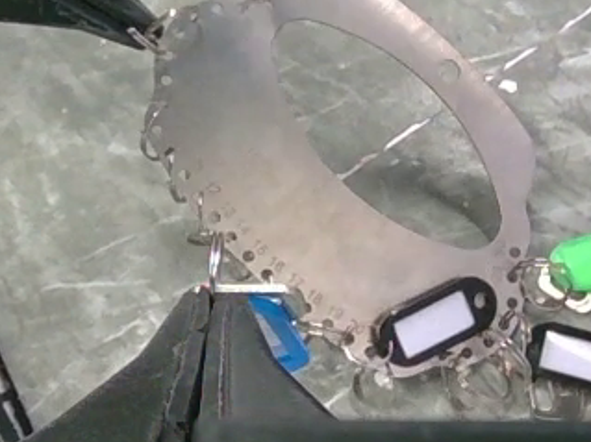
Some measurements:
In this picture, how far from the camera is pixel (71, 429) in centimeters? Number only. 8.3
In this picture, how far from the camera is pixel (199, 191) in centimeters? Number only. 29.7
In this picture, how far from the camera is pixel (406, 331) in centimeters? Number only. 29.7
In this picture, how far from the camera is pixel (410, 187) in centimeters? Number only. 34.9
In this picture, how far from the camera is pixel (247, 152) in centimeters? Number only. 30.1
